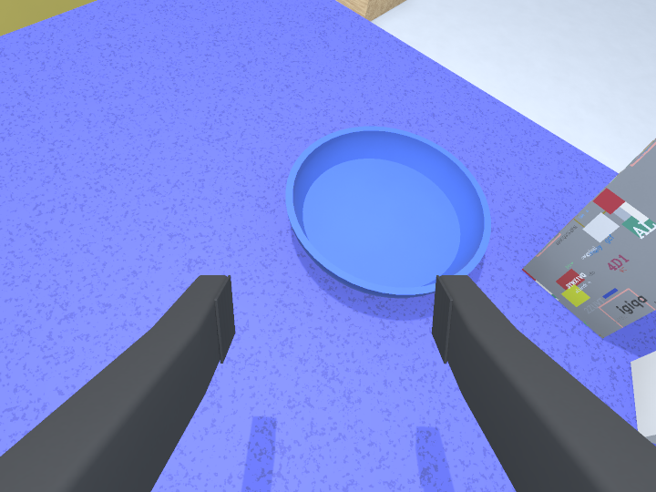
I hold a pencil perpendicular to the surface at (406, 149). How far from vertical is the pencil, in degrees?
68
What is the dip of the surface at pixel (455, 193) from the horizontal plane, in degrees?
63
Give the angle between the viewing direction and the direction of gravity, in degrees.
33
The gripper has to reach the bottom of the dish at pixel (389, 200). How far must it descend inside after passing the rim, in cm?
1.6
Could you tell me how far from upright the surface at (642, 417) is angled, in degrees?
0
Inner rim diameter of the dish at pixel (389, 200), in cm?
10.0
